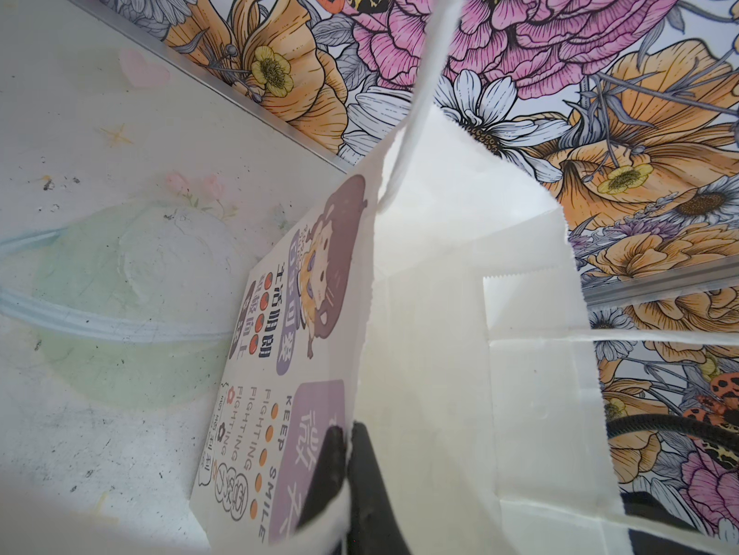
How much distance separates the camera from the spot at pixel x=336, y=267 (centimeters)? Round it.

approximately 13 cm

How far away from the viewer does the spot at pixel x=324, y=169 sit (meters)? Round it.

approximately 0.47 m

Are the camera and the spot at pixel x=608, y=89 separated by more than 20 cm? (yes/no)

yes

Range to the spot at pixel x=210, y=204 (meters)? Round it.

approximately 0.35 m

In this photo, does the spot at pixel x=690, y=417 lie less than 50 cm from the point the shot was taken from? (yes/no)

no

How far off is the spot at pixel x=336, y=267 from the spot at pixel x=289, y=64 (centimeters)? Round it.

approximately 38 cm

